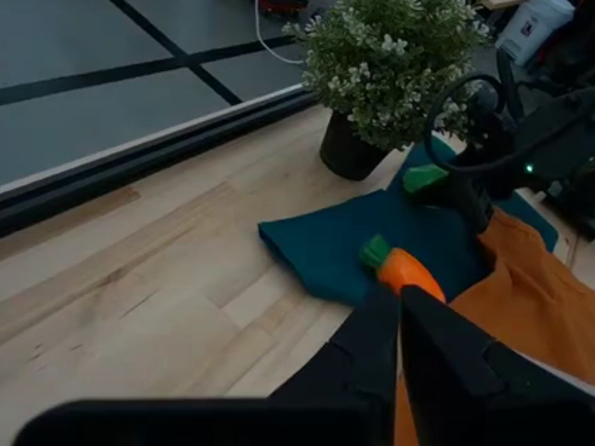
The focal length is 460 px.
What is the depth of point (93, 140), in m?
1.585
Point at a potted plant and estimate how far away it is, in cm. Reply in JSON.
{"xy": [398, 33], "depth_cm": 39.9}
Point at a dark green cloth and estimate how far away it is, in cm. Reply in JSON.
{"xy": [316, 240], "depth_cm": 42.6}
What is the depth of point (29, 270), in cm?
30.3
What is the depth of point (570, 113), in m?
0.376
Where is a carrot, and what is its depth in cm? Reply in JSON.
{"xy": [401, 272], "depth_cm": 40.9}
